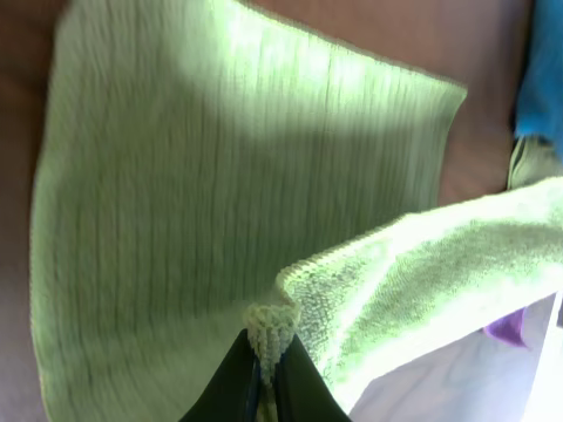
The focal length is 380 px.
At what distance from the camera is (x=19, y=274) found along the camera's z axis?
5.03 inches

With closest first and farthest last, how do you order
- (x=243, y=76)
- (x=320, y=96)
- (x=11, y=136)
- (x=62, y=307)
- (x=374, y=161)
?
(x=11, y=136) < (x=62, y=307) < (x=243, y=76) < (x=320, y=96) < (x=374, y=161)

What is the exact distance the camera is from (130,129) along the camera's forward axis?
0.147 metres

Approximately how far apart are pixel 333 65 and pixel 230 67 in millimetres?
75

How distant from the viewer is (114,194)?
147 millimetres

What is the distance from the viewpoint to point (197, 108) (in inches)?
6.51

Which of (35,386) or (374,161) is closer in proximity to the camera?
(35,386)

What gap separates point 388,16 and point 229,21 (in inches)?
5.18

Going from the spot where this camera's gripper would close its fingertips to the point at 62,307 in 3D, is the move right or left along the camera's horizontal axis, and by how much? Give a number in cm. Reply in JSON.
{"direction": "left", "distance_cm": 7.8}

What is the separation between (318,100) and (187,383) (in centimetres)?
16.8

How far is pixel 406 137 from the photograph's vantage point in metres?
0.295

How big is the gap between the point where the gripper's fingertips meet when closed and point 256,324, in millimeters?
14

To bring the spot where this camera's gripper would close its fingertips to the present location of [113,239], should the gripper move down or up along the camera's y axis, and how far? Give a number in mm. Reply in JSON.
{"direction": "up", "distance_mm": 22}

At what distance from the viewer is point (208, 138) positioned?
6.78 inches

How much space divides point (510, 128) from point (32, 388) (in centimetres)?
51.4

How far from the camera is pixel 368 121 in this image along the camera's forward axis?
0.842 ft

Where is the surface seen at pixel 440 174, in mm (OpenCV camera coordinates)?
(143, -33, 349)

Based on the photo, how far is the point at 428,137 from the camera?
32.0 cm

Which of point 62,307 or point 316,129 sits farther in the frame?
point 316,129

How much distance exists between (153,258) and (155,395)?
0.225ft

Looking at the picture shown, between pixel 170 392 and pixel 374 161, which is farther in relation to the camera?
pixel 374 161

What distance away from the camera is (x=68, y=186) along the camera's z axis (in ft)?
0.440

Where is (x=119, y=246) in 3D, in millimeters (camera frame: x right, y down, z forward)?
(-66, 15, 152)

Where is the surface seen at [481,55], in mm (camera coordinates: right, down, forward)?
(187, -146, 363)

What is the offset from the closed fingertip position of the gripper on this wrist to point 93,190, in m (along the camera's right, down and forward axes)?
(-0.066, -0.042, 0.046)

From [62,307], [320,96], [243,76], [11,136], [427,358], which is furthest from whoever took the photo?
[427,358]

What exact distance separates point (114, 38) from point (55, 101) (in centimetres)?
3.2
